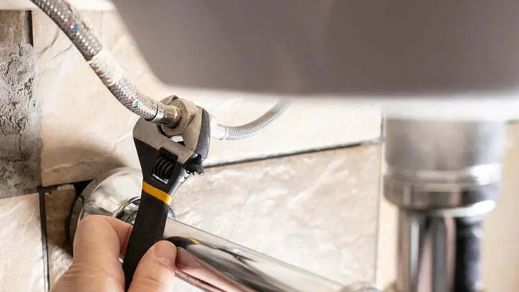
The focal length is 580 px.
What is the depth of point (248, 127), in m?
0.45
